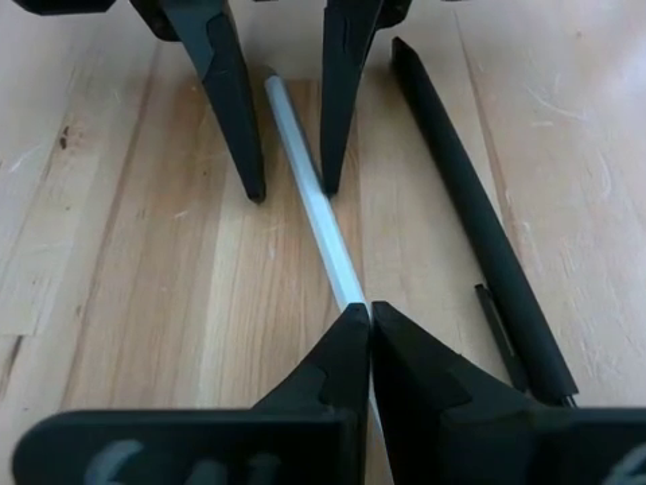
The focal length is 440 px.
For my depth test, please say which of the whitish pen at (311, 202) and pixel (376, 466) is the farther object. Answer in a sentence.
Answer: The whitish pen at (311, 202) sits farther back.
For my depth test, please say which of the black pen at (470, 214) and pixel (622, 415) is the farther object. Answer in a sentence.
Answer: The black pen at (470, 214) sits farther back.
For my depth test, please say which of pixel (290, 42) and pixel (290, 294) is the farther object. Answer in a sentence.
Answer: Pixel (290, 42) sits farther back.
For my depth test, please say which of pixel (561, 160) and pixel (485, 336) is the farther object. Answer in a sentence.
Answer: Pixel (561, 160) sits farther back.
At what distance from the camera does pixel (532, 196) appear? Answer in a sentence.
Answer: The depth is 5.0 inches.
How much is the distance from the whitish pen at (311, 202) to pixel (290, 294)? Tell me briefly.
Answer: Just about 1.1 inches.
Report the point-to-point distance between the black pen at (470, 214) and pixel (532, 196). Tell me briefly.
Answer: roughly 0.9 inches
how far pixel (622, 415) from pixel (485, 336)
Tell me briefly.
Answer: Around 3.0 inches, point to point.
